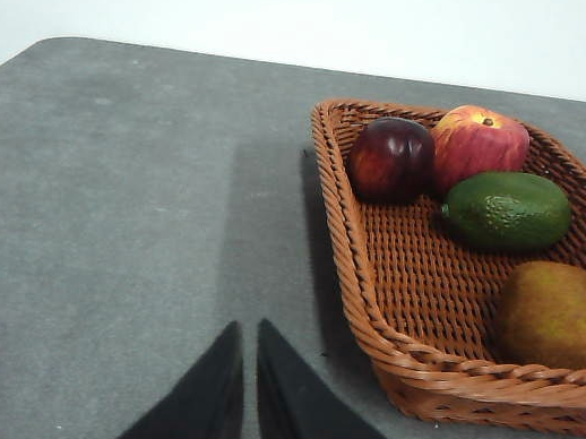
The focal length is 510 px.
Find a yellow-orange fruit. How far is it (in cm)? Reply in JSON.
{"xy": [551, 315], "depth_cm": 24.6}
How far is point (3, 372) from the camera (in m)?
0.242
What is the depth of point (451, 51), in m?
0.702
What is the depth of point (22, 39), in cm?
69.4
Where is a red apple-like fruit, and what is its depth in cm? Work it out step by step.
Pixel: (480, 143)
Endpoints: (434, 156), (523, 128)
Apparent span = √((523 − 434)² + (156 − 128)²) = 93 px
Actual span ≈ 6.6 cm
Distance from the camera = focal length × actual span / apparent span = 510 × 6.6 / 93 = 36.2 cm
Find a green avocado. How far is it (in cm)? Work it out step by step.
Pixel: (505, 209)
Endpoints: (506, 172), (506, 251)
Apparent span = 251 − 172 = 79 px
Actual span ≈ 5.3 cm
Distance from the camera = focal length × actual span / apparent span = 510 × 5.3 / 79 = 34.2 cm
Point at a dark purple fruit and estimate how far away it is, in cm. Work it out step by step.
Pixel: (391, 158)
Endpoints: (390, 118), (390, 203)
Apparent span = 203 − 118 = 85 px
Actual span ≈ 6.3 cm
Distance from the camera = focal length × actual span / apparent span = 510 × 6.3 / 85 = 37.8 cm
